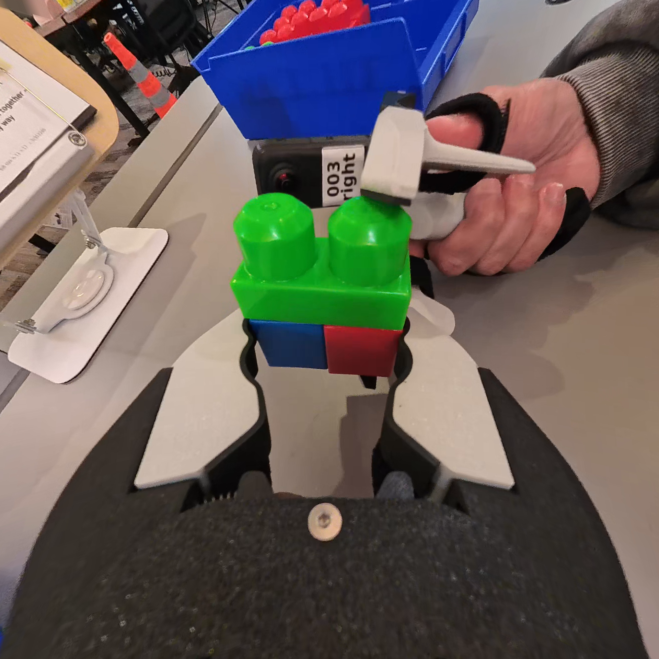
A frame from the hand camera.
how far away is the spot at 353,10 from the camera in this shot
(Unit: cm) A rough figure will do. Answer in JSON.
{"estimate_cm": 36}
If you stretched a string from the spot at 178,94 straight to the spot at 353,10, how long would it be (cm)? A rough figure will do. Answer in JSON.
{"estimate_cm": 310}
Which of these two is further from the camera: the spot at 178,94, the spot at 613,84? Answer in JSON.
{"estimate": "spot at 178,94"}
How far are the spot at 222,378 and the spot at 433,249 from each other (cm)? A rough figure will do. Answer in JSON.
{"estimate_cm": 15}
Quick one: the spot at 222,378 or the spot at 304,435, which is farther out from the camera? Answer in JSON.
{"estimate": "spot at 304,435"}
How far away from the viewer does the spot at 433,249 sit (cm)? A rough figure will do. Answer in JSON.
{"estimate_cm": 17}
